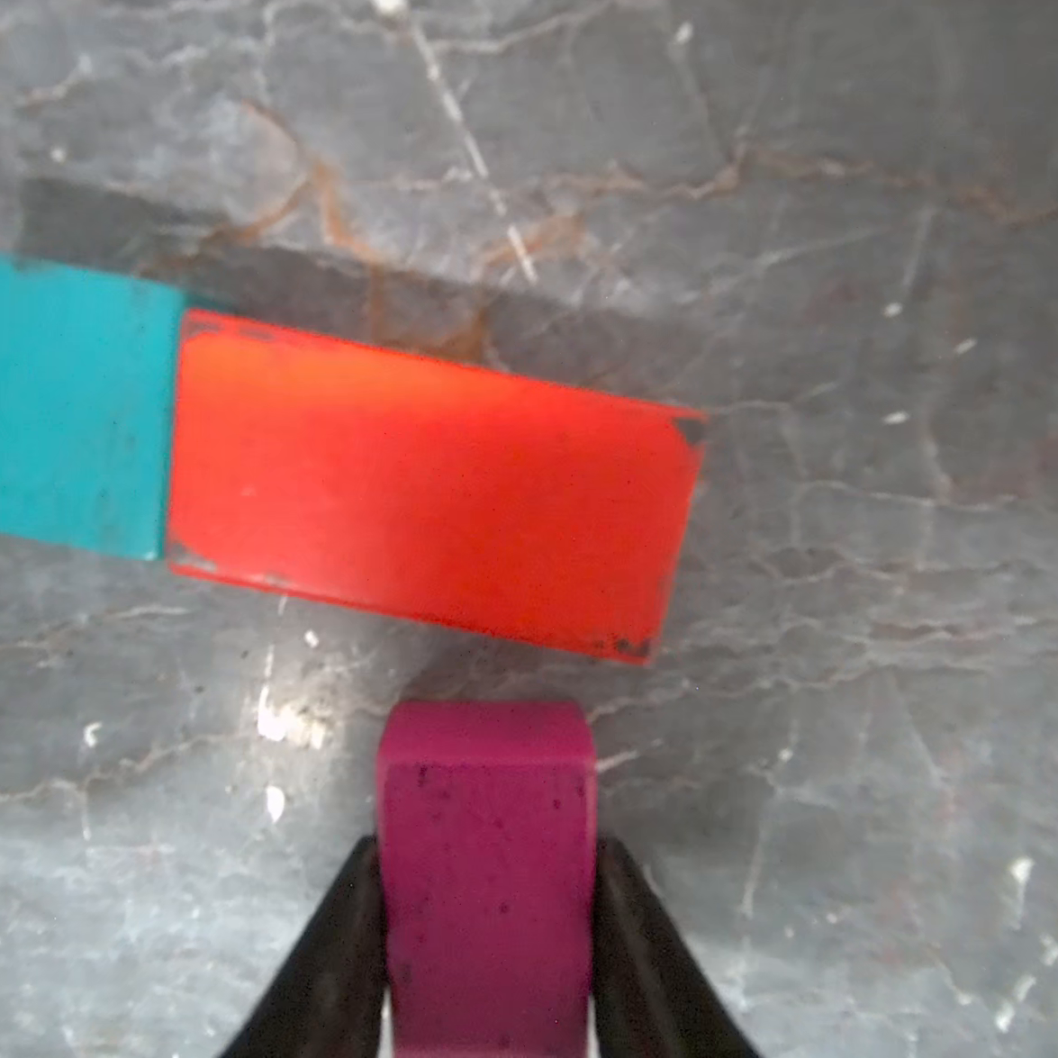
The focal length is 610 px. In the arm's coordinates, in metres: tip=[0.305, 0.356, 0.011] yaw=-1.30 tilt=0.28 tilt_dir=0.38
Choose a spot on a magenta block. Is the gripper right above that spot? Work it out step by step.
Magenta block: pixel (487, 866)
Spot straight below the gripper: (500, 864)
Error right in the picture ≈ -0.001 m
Error up in the picture ≈ 0.011 m
Picture right, in the arm's axes = (cos(yaw), sin(yaw)) = (cos(-1.30), sin(-1.30)) = (0.267, -0.964)
Picture up, in the arm's axes = (-sin(yaw), cos(yaw)) = (0.964, 0.267)
Move = error right * picture right + error up * picture up = -0.001 * (0.267, -0.964) + 0.011 * (0.964, 0.267) = (0.010, 0.004) m
Goal = tip + move = (0.305, 0.356) + (0.010, 0.004) = (0.315, 0.360) m
Distance to move = sqrt(0.010^2 + 0.004^2) = 0.011 m
Lined up (within 0.02 m)? 0.011 < 0.02, so yes
